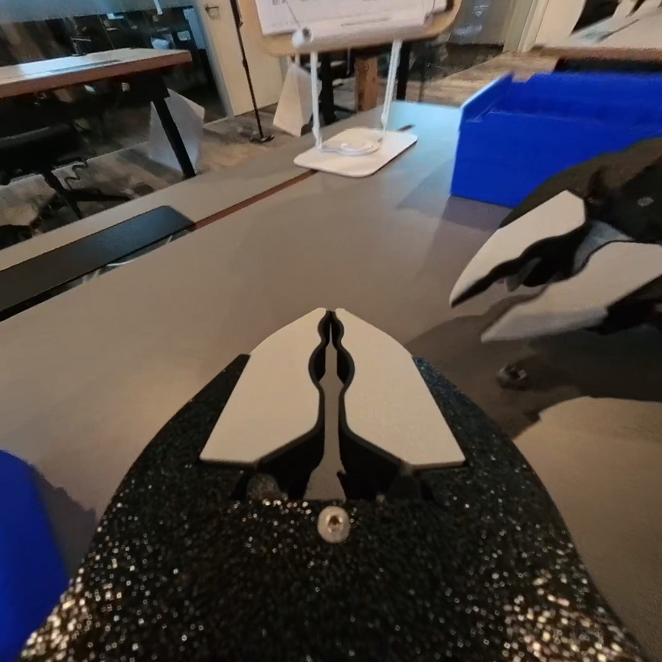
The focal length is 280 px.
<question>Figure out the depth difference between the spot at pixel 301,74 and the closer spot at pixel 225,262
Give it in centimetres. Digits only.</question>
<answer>188.2</answer>
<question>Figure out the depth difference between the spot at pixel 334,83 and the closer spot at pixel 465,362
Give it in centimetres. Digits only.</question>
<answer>280.0</answer>
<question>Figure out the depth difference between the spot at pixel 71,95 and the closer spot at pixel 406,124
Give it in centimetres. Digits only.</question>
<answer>47.9</answer>
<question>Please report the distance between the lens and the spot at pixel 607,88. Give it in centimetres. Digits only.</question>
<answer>38.0</answer>
